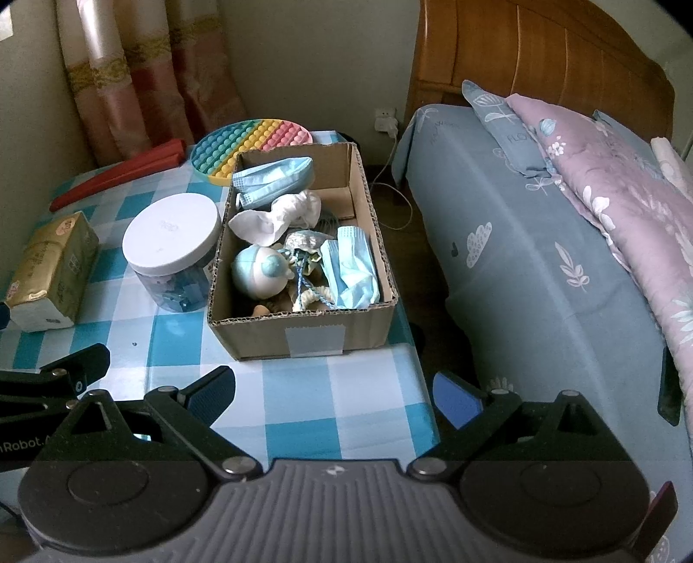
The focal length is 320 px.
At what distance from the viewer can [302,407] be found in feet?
0.789

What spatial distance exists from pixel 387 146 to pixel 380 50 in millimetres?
419

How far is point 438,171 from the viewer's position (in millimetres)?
831

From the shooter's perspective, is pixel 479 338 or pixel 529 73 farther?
pixel 529 73

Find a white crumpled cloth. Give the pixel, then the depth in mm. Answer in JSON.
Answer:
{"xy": [276, 215], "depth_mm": 288}

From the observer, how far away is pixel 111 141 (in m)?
0.524

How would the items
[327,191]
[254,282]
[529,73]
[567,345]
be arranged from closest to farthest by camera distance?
[254,282], [327,191], [567,345], [529,73]

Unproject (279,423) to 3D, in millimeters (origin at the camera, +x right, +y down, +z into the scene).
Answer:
(-44, 96, 232)

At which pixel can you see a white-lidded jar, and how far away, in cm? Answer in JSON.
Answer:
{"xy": [170, 253], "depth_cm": 23.9}

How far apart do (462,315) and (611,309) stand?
38.1 cm

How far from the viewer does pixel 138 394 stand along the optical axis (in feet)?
0.770

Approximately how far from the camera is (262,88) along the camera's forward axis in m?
0.951

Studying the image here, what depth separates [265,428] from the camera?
0.228 m

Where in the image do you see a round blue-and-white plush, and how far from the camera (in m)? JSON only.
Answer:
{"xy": [259, 273], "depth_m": 0.253}

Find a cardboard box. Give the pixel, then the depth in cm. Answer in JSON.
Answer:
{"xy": [302, 340], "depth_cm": 23.8}

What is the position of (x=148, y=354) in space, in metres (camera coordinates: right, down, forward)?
(-0.174, 0.052, 0.258)

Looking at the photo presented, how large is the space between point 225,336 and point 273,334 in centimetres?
3.6

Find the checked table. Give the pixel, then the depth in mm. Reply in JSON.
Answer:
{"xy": [302, 403], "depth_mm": 242}

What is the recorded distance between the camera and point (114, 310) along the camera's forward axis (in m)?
0.283

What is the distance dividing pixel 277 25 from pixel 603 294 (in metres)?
1.170

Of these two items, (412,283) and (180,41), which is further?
(412,283)

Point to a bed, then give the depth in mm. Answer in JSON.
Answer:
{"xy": [563, 260], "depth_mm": 505}

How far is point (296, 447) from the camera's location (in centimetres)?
22.1
